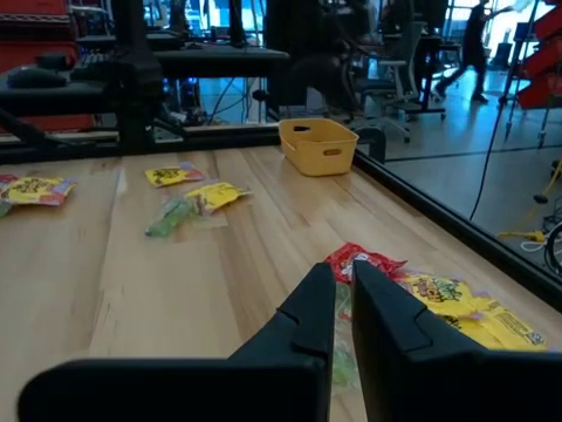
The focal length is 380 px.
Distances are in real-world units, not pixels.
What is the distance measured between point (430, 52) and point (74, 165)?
380.0cm

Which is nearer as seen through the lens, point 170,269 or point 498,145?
point 170,269

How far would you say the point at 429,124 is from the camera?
4.461 m

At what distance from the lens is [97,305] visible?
331 millimetres

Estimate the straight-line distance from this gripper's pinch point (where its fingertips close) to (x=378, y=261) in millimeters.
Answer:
274

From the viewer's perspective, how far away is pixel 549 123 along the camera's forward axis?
4280mm

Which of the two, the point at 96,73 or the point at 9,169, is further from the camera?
the point at 96,73

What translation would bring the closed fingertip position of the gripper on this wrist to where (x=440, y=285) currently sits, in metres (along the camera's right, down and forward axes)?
(0.132, 0.049, 0.234)

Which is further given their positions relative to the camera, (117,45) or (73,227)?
(117,45)

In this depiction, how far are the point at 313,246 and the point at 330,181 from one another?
201 millimetres

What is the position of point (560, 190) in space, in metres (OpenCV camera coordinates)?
(2.094, -0.153, 2.748)

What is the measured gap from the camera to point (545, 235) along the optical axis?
211.0 centimetres

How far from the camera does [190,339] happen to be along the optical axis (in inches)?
11.67

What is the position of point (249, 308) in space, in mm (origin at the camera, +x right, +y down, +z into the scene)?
(-26, 84, 329)

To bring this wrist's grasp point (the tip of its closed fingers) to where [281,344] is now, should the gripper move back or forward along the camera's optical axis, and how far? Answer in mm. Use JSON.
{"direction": "back", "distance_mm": 47}

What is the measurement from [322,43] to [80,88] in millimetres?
704

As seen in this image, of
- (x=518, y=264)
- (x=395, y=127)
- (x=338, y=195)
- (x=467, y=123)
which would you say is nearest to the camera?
(x=518, y=264)

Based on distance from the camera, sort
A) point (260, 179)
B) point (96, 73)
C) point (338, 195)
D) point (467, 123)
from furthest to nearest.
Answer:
point (467, 123) > point (96, 73) > point (260, 179) > point (338, 195)

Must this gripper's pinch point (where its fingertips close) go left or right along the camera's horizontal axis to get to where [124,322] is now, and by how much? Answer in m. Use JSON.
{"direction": "left", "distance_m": 0.141}

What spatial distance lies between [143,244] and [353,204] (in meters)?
0.273

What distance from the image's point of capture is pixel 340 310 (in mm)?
325

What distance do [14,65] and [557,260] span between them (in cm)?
322.9

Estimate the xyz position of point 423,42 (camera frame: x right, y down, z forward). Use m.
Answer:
(1.373, -1.618, 3.608)

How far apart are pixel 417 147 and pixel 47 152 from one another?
3.499 metres

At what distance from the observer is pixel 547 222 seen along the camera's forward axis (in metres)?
2.245

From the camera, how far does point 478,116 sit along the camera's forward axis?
4757 millimetres

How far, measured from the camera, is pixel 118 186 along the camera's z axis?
565 mm
